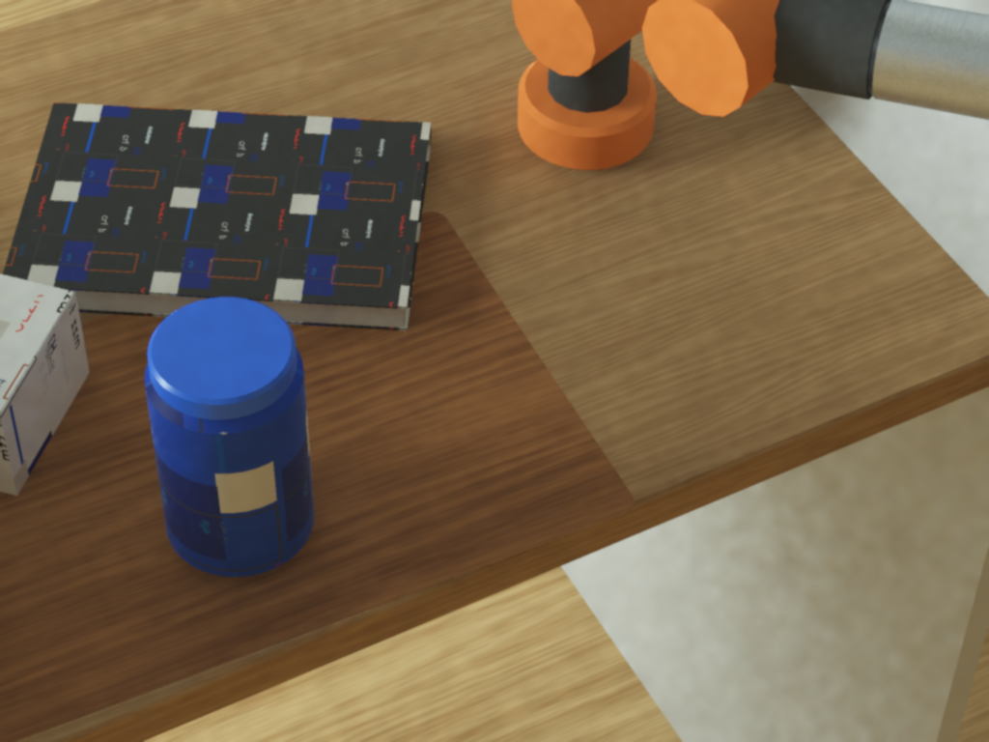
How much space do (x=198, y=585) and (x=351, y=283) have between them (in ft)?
0.719

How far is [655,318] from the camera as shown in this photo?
1376 millimetres

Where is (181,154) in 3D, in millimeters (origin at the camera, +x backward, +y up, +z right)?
(-1439, 133, -192)

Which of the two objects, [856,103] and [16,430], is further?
[856,103]

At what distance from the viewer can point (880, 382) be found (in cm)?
134.3

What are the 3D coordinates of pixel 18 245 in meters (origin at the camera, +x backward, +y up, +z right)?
(-1.383, 0.074, -0.281)

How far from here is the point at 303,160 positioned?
4.712 ft

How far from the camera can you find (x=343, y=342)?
1359 millimetres

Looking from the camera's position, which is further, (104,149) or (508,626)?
(508,626)

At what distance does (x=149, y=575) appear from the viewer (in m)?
1.243

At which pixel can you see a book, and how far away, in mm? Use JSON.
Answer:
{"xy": [226, 213], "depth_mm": 1404}

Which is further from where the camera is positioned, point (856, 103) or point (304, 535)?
point (856, 103)

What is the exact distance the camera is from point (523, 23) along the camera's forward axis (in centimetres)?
141.3

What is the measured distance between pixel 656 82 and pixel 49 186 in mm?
395

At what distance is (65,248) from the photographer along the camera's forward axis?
138.2 centimetres

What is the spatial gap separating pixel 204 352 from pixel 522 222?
323mm

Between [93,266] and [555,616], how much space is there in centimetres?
93.7

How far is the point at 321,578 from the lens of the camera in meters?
1.243
